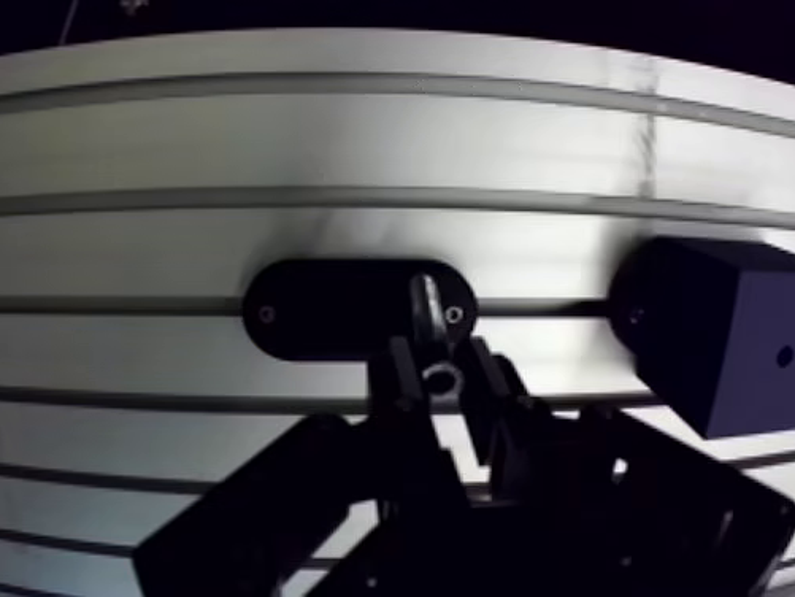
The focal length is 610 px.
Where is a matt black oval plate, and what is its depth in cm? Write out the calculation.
Pixel: (327, 305)
Edges: (241, 310), (476, 310)
Size in pixels = 476 - 241 = 235 px
Physical size ~ 10.4 cm
Depth = focal length * physical size / size in pixels = 610 * 10.4 / 235 = 27.0 cm
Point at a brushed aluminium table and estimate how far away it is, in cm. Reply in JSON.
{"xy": [137, 142], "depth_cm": 25.5}
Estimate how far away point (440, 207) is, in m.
0.27
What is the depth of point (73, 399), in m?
0.30
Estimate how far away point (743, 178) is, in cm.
25.4
